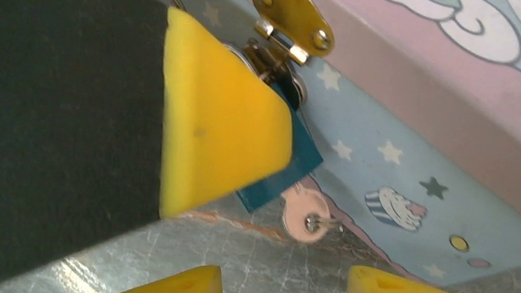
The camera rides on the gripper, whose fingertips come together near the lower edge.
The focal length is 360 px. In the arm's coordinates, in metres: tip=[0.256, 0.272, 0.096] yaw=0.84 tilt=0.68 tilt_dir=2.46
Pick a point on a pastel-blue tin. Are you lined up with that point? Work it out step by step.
Pastel-blue tin: pixel (427, 142)
Spot straight below the gripper: (291, 258)
Gap right in the picture ≈ 0.032 m
Gap up in the picture ≈ 0.032 m
Picture right, in the arm's axes = (cos(yaw), sin(yaw)) = (cos(0.84), sin(0.84)) = (0.667, 0.745)
Picture up, in the arm's axes = (-sin(yaw), cos(yaw)) = (-0.745, 0.667)
Move = gap right · picture right + gap up · picture up = 0.032 · (0.667, 0.745) + 0.032 · (-0.745, 0.667) = (-0.002, 0.045) m
New position = tip + move = (0.256, 0.272) + (-0.002, 0.045) = (0.254, 0.317) m
Length of the move = √((-0.002)² + 0.045²) = 0.045 m
Lined up (within 0.02 m)? 0.045 ≥ 0.02, so no
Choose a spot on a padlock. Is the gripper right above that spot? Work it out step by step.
Padlock: pixel (295, 156)
Spot straight below the gripper: (291, 258)
Gap right in the picture ≈ 0.002 m
Gap up in the picture ≈ 0.032 m
Picture right, in the arm's axes = (cos(yaw), sin(yaw)) = (cos(0.84), sin(0.84)) = (0.667, 0.745)
Picture up, in the arm's axes = (-sin(yaw), cos(yaw)) = (-0.745, 0.667)
Move = gap right · picture right + gap up · picture up = 0.002 · (0.667, 0.745) + 0.032 · (-0.745, 0.667) = (-0.023, 0.023) m
New position = tip + move = (0.256, 0.272) + (-0.023, 0.023) = (0.233, 0.295) m
Length of the move = √((-0.023)² + 0.023²) = 0.033 m
Lined up (within 0.02 m)? 0.033 ≥ 0.02, so no
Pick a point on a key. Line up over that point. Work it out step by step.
Key: pixel (304, 211)
Spot straight below the gripper: (291, 258)
Gap right in the picture ≈ 0.005 m
Gap up in the picture ≈ 0.018 m
Picture right, in the arm's axes = (cos(yaw), sin(yaw)) = (cos(0.84), sin(0.84)) = (0.667, 0.745)
Picture up, in the arm's axes = (-sin(yaw), cos(yaw)) = (-0.745, 0.667)
Move = gap right · picture right + gap up · picture up = 0.005 · (0.667, 0.745) + 0.018 · (-0.745, 0.667) = (-0.010, 0.016) m
New position = tip + move = (0.256, 0.272) + (-0.010, 0.016) = (0.246, 0.288) m
Length of the move = √((-0.010)² + 0.016²) = 0.019 m
Lined up to begin with (within 0.02 m)? 0.019 < 0.02, so yes
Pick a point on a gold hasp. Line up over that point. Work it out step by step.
Gold hasp: pixel (292, 16)
Spot straight below the gripper: (291, 258)
Gap right in the picture ≈ 0.002 m
Gap up in the picture ≈ 0.059 m
Picture right, in the arm's axes = (cos(yaw), sin(yaw)) = (cos(0.84), sin(0.84)) = (0.667, 0.745)
Picture up, in the arm's axes = (-sin(yaw), cos(yaw)) = (-0.745, 0.667)
Move = gap right · picture right + gap up · picture up = 0.002 · (0.667, 0.745) + 0.059 · (-0.745, 0.667) = (-0.043, 0.041) m
New position = tip + move = (0.256, 0.272) + (-0.043, 0.041) = (0.213, 0.313) m
Length of the move = √((-0.043)² + 0.041²) = 0.059 m
Lined up to begin with (within 0.02 m)? 0.059 ≥ 0.02, so no
